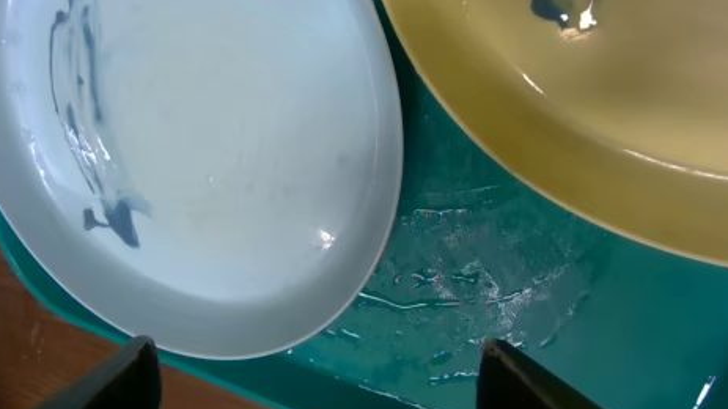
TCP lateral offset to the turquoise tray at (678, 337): right by 11cm
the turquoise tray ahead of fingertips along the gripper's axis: 4cm
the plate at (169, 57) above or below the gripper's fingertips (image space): above
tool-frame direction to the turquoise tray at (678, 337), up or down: down
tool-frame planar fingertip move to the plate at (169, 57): left by 5cm / up by 4cm
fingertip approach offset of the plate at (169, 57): 11cm
